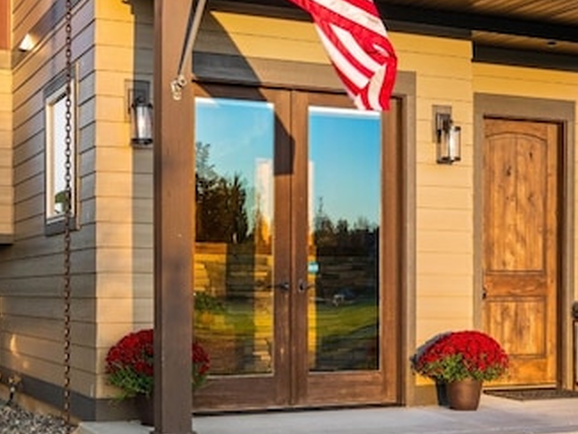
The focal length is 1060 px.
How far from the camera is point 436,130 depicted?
823cm

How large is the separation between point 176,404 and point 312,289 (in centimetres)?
211

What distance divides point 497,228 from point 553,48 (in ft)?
5.31

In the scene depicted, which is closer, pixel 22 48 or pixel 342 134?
pixel 342 134

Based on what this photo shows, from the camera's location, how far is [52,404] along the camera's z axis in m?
8.58

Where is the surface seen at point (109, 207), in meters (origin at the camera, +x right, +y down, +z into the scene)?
(-1.22, -0.06, 7.34)

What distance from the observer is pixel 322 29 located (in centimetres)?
604

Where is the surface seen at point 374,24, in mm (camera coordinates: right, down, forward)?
(494, -1109, 6154)

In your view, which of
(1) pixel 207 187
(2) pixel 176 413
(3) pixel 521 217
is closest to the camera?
(2) pixel 176 413

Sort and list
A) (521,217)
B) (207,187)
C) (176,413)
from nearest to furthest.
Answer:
1. (176,413)
2. (207,187)
3. (521,217)

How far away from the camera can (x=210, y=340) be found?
24.7 ft

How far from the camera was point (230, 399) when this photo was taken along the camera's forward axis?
754 cm

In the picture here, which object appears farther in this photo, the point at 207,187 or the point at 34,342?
the point at 34,342

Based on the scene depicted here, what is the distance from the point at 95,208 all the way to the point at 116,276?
49 cm

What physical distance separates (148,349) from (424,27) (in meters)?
3.33

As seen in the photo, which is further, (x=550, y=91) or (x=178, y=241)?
(x=550, y=91)

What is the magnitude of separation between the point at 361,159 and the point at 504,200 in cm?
156

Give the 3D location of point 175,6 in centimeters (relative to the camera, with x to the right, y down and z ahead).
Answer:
(-64, -118, 609)

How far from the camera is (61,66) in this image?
837cm

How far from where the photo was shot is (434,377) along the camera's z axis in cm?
785

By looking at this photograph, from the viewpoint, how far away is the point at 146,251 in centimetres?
740

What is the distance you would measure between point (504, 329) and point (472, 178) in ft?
4.50

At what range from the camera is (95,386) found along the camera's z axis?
726 centimetres
